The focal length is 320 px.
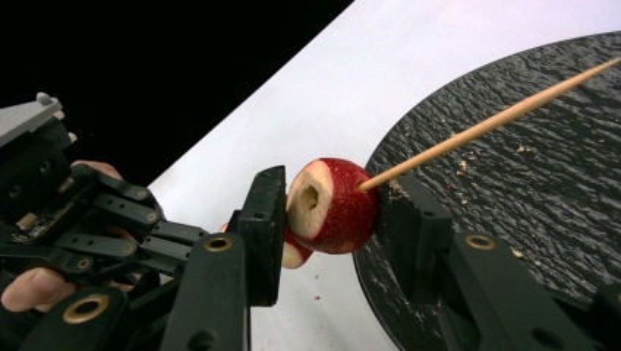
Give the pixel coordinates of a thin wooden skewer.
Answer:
(491, 125)

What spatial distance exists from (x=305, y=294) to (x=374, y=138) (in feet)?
0.45

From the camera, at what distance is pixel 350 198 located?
0.280 feet

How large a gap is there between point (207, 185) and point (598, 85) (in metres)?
0.36

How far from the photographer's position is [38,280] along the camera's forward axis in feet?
0.55

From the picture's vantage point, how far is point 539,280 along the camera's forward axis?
0.14 m

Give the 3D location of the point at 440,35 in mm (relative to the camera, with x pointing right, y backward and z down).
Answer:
(128, -310, -137)

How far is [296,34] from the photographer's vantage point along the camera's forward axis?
966 mm

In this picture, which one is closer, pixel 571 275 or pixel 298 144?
pixel 571 275

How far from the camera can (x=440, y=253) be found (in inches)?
2.78

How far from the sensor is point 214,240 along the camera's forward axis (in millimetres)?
68

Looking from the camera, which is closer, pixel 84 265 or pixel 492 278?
pixel 492 278

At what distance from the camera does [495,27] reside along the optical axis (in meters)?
0.27

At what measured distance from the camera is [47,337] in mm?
48

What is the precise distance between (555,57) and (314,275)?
20.0 cm

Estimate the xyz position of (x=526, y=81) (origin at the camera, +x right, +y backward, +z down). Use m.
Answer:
(0.133, -0.194, -0.058)

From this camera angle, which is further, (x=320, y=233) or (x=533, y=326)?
(x=320, y=233)

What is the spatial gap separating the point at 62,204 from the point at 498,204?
0.24 meters
